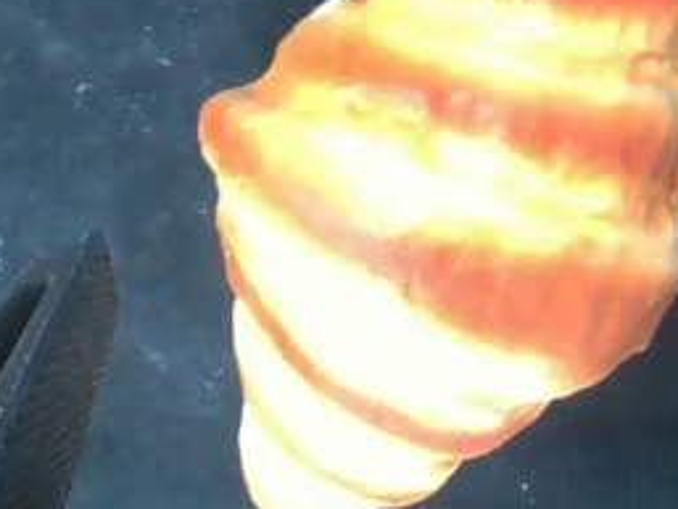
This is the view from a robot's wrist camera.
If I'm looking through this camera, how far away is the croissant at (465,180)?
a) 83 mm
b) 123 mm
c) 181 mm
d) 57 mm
b
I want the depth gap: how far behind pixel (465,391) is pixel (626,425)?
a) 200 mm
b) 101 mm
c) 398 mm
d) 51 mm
d
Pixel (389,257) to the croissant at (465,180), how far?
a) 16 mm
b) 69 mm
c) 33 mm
a
